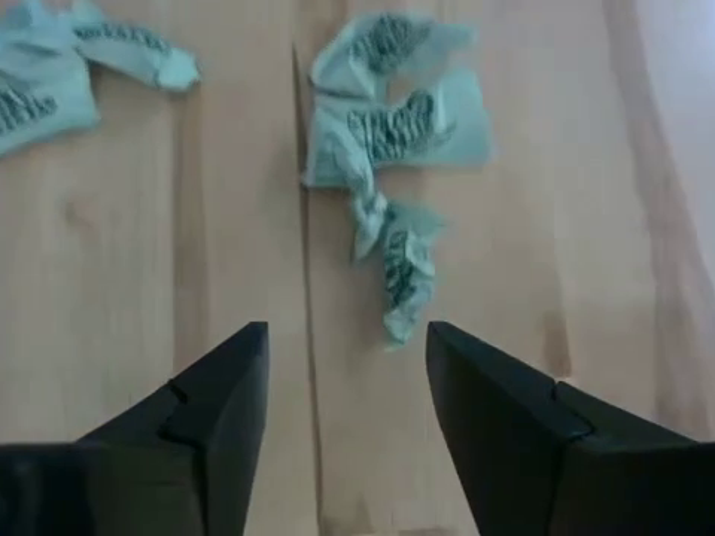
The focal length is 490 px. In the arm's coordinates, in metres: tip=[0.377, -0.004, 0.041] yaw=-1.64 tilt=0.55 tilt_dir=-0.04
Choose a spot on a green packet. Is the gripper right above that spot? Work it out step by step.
Green packet: at (391, 43)
Going straight down, the gripper lands at: (347, 351)
Error right in the picture ≈ 0.016 m
Error up in the picture ≈ 0.102 m
Picture right, in the arm's axes = (cos(yaw), sin(yaw)) = (cos(-1.64), sin(-1.64)) = (-0.069, -0.998)
Picture up, in the arm's axes = (-sin(yaw), cos(yaw)) = (0.998, -0.069)
Move = error right · picture right + error up · picture up = 0.016 · (-0.069, -0.998) + 0.102 · (0.998, -0.069) = (0.101, -0.023) m
Goal = tip + move = (0.377, -0.004) + (0.101, -0.023) = (0.478, -0.027) m
Length of the move = √(0.101² + (-0.023)²) = 0.104 m
Lined up (within 0.02 m)? 0.104 ≥ 0.02, so no
